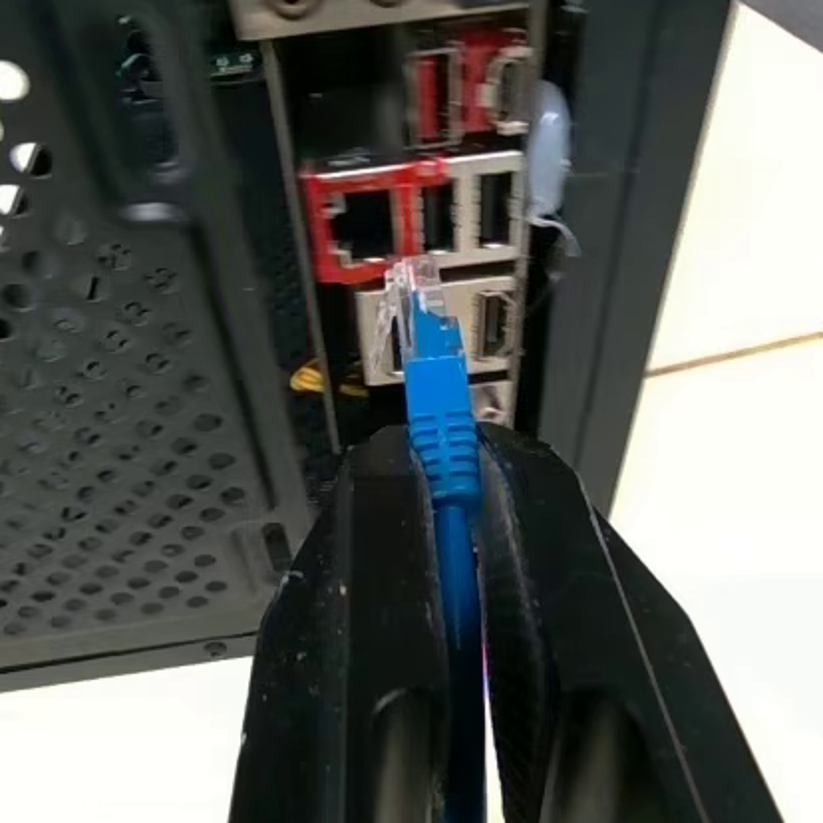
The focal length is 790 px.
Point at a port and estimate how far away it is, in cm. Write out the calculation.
Position in the image: (495, 185)
Opposite edges: (496, 173), (496, 245)
Span in pixels = 245 - 173 = 72 px
Real span ~ 1.2 cm
Distance from the camera = focal length * real span / span in pixels = 790 * 1.2 / 72 = 13.2 cm
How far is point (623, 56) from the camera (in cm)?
11.0
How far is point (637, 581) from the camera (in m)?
0.067
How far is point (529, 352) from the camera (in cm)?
14.9
